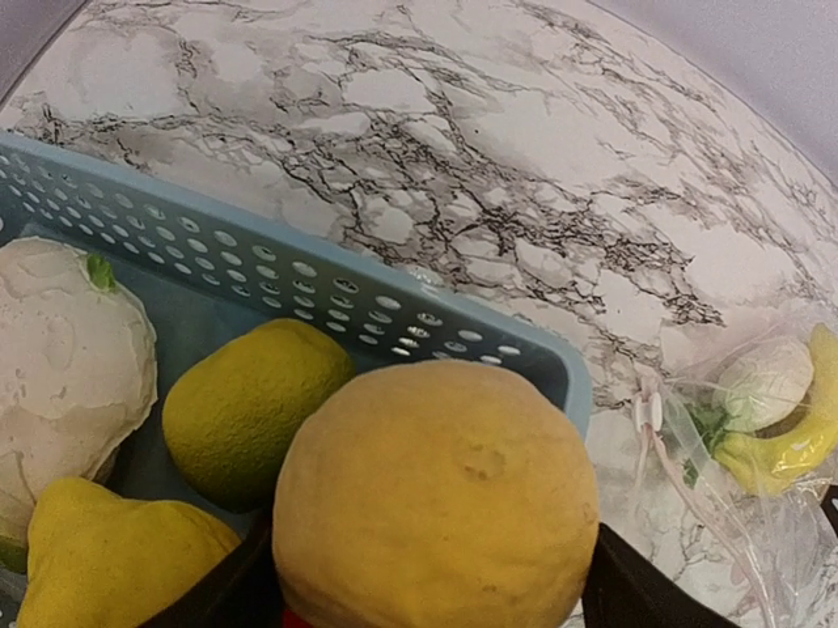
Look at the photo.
Which side of the gripper, right or left, faces toward the lemon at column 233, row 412 in the camera image? Answer in JSON.
Answer: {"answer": "left"}
If the arm picks up objects in order from the right of the image to the left, which does it grab first, the lemon or the green leaf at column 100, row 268? Answer in JSON.
Answer: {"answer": "the lemon"}
Hit the green leaf from its right side, as seen in the image: would it move toward the picture's middle? Answer in JSON.
Answer: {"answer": "no"}
